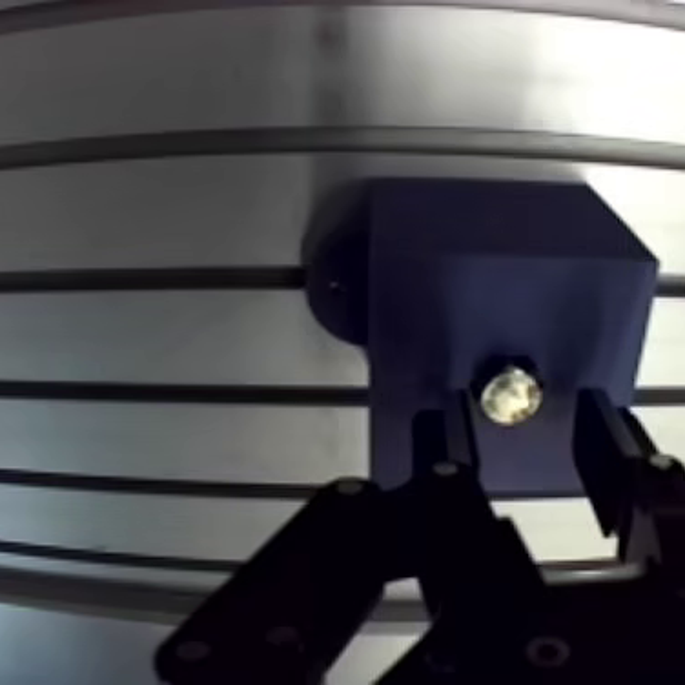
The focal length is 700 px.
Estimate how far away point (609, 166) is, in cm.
22.7
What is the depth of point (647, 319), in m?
0.177
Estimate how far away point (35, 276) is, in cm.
24.7
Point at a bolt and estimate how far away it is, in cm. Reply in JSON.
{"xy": [509, 398], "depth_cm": 17.9}
